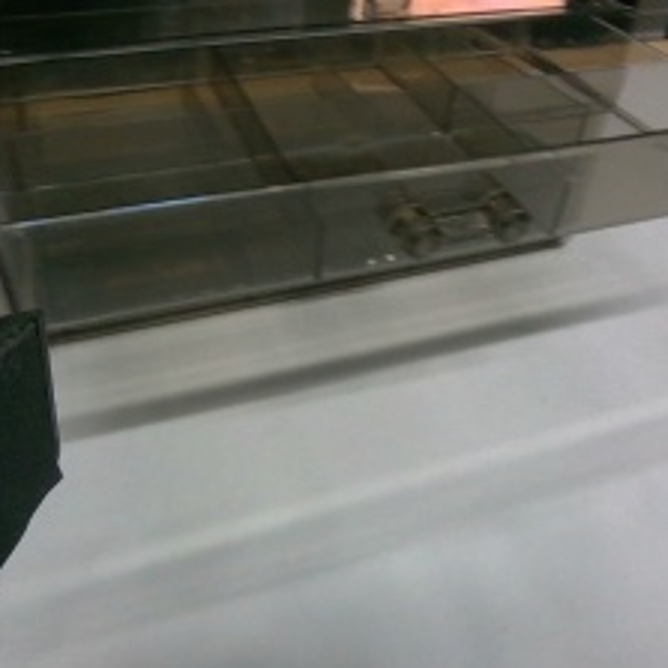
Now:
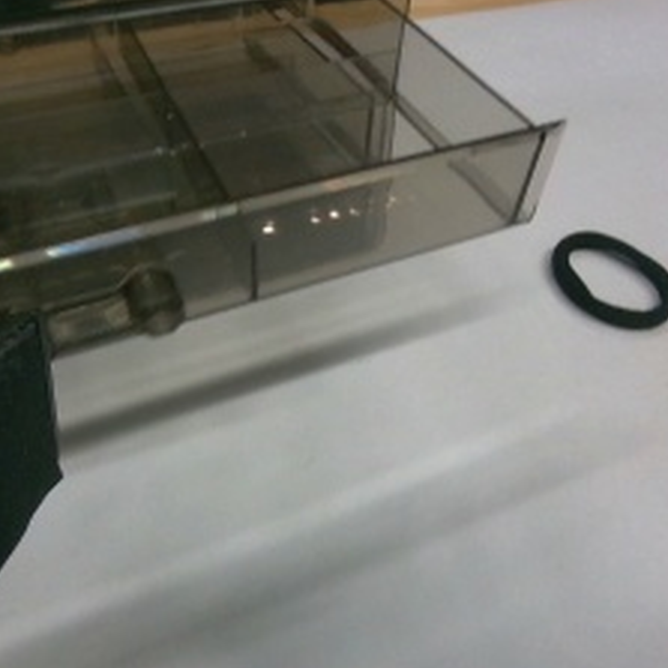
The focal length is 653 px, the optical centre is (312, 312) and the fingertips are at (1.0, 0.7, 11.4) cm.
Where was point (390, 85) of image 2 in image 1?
[608, 97]
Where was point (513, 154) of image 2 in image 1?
out of view
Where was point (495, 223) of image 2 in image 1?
out of view
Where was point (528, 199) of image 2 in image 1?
out of view
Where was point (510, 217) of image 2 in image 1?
out of view
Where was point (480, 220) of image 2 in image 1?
out of view
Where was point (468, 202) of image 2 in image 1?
out of view
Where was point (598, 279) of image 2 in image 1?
out of view
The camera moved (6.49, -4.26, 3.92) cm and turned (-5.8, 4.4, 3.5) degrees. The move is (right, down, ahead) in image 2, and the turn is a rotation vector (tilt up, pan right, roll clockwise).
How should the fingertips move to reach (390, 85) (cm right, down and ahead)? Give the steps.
In image 1: (608, 97)
Lens distortion: small
Corrected for the turn = (608, 97) rotated by (5.8, -4.4, -3.5) degrees = (544, 12)
Parallax in x = 544 - 390 = 154 px
Pixels from centre = 544 - 312 = 232 px
Depth = (focal length · move right - pixels from centre · move ahead) / parallax = (653 · 6.49 - 232 · 3.92) / 154 = (4237.97 - 909.44) / 154 = 3328.53 / 154 = 21.6 cm
Right of the camera = (x - centre x) · depth / focal length = (390 - 312) · 21.6 / 653 = 2.6 cm
Down from the camera = (y - centre y) · depth / focal length = (85 - 312) · 21.6 / 653 = -7.5 cm
Offset = (right, down, depth) - fingertips = (2.6, -7.5, 21.6) - (1.0, 0.7, 11.4) = (1.6, -8.2, 10.2) cm
Is that point where the fingertips would close? no
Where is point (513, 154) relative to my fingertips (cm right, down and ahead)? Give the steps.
In image 1: out of view, so can't triangulate
Estimated depth ≈ 15.6 cm
Right of the camera = (x - centre x) · depth / focal length = (513 - 312) · 15.6 / 653 = 4.8 cm
Down from the camera = (y - centre y) · depth / focal length = (154 - 312) · 15.6 / 653 = -3.8 cm
Offset = (right, down, depth) - fingertips = (4.8, -3.8, 15.6) - (1.0, 0.7, 11.4) = (3.8, -4.5, 4.2) cm
Is that point where the fingertips would close? no
